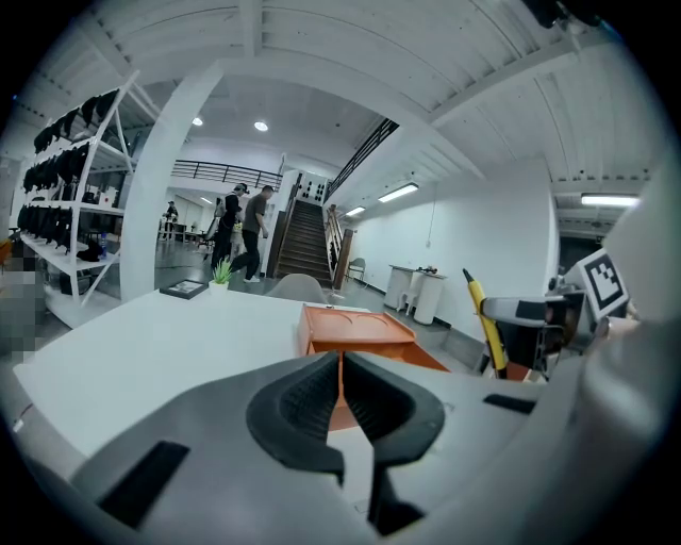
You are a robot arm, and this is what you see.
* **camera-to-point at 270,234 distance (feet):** 9
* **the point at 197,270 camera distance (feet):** 8
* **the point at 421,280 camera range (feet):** 9
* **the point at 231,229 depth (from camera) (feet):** 9
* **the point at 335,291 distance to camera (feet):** 11
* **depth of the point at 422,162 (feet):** 7
